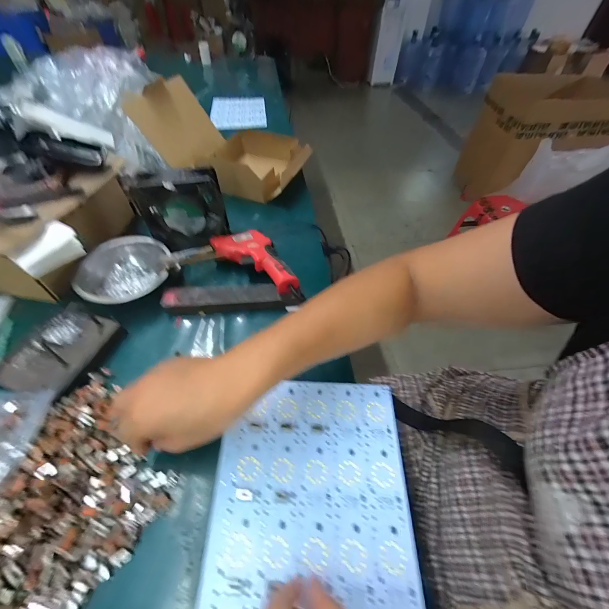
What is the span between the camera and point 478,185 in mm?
1744

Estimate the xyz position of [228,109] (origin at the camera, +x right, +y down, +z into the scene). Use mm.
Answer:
(-233, -597, 895)

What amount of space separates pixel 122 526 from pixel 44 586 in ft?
0.186

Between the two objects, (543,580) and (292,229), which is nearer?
(543,580)

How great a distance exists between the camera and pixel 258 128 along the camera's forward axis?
849mm

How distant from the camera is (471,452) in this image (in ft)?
1.069

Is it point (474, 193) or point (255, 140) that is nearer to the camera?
point (255, 140)

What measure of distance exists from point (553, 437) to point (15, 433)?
470 millimetres

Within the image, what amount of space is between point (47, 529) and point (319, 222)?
1.557m

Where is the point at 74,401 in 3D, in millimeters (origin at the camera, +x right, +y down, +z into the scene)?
(-248, 104, 314)

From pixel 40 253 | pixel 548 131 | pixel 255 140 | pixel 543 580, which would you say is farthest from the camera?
pixel 548 131

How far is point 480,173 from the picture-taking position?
1.682m

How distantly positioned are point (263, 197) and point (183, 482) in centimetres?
48.2

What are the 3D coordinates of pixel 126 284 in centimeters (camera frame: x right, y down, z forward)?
(-26.4, -2.9, 43.3)

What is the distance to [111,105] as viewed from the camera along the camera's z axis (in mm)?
624

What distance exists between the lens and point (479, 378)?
44.5cm

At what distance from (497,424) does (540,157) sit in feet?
4.915

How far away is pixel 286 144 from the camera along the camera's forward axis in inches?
26.41

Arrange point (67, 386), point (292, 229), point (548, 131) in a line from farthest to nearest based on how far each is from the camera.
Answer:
point (548, 131) → point (292, 229) → point (67, 386)

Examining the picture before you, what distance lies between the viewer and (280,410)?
316 millimetres

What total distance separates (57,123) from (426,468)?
0.830 metres

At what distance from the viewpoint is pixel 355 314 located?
297mm

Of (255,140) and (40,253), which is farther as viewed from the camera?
(255,140)
